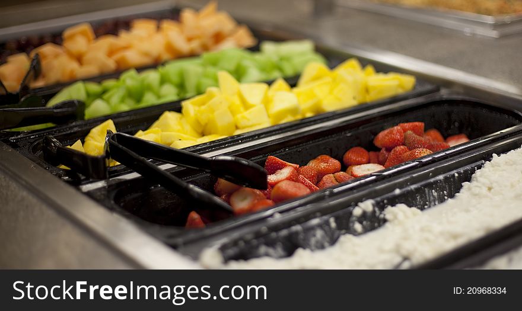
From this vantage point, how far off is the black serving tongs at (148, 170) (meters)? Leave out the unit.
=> 0.748
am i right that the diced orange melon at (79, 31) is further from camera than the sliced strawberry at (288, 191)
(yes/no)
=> Yes
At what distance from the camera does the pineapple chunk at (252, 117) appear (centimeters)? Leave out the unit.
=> 89.6
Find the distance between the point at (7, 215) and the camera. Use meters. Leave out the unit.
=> 0.736
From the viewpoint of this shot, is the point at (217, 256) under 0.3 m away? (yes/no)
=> No
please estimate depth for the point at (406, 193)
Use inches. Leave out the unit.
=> 29.1
